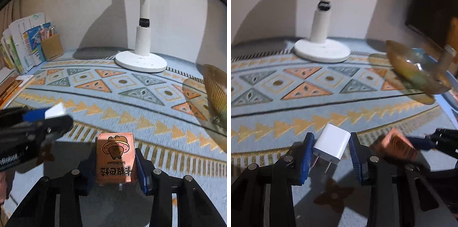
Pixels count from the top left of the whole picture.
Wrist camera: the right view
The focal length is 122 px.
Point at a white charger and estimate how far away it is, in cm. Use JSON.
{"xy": [332, 143], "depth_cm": 10.1}
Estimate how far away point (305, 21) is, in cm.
32.0
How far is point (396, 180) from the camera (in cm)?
6.0
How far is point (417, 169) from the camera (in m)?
0.06
